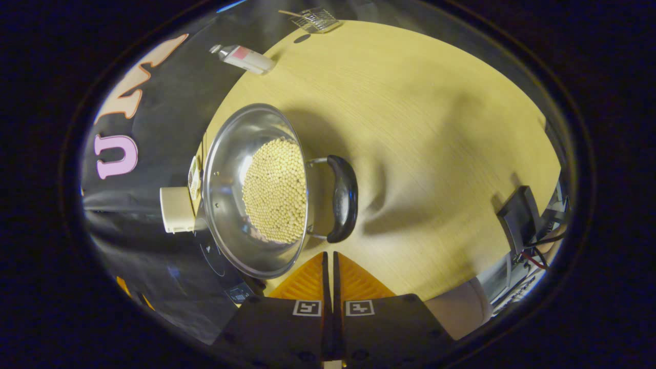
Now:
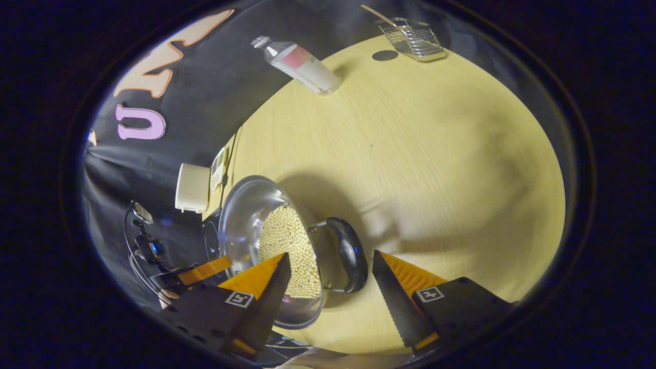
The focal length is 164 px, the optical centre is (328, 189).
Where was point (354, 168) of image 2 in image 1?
[302, 96]
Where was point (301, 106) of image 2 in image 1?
[252, 89]
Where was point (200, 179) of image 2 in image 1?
[181, 198]
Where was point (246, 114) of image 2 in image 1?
[207, 119]
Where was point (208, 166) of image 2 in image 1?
[185, 184]
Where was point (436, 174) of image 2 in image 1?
[358, 72]
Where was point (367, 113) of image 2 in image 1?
[300, 68]
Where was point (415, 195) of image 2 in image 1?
[350, 87]
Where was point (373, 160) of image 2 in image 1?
[313, 86]
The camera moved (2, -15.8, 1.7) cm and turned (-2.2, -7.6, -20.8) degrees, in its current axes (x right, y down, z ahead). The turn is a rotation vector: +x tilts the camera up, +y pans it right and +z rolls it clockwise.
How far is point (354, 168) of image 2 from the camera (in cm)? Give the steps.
In image 1: (302, 96)
Lens distortion: too large to triangulate
Estimated depth ≈ 21.5 cm
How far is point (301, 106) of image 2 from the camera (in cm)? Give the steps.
In image 1: (252, 89)
Lens distortion: too large to triangulate
Estimated depth ≈ 31.1 cm
